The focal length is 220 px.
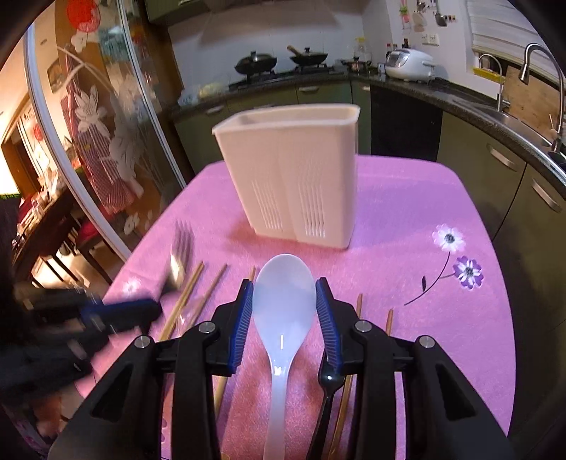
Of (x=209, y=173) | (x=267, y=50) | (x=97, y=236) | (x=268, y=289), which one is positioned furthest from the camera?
(x=267, y=50)

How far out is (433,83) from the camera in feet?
2.73

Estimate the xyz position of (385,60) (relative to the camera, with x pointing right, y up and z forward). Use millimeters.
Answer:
(840, 1404, 1191)

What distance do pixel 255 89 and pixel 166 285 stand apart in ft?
4.70

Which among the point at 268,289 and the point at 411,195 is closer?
the point at 268,289

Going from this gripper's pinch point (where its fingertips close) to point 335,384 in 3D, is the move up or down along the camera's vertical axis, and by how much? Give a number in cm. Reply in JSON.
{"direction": "down", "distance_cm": 9.4}

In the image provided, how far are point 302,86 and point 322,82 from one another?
13.6 centimetres

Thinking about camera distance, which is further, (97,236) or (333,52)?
(333,52)

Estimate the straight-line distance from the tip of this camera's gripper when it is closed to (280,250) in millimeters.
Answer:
149

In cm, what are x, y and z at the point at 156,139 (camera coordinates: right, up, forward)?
(-75.0, 56.3, 106.6)

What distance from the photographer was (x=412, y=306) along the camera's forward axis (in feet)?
0.62

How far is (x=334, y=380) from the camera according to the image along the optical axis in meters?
0.15

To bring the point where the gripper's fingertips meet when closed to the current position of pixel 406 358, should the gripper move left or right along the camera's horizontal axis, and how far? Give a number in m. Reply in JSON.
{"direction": "right", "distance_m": 0.044}

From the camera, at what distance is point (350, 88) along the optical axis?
4.026 ft

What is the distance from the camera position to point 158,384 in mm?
53

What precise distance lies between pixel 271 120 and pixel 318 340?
0.24 meters

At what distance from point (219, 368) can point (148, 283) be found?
0.28 meters

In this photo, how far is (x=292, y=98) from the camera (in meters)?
1.26

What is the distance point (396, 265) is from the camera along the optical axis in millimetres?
226

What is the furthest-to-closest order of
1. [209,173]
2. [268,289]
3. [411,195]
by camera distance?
[209,173]
[411,195]
[268,289]

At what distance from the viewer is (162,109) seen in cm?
118.0

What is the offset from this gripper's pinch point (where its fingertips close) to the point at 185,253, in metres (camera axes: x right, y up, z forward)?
(-0.071, 0.022, 0.019)

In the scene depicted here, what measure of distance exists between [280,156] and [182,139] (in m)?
1.48

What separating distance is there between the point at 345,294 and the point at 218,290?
0.486 feet

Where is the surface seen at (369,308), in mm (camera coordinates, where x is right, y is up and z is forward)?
(90, -76, 200)

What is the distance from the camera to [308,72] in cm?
125.2

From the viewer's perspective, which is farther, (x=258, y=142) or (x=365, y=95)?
(x=365, y=95)
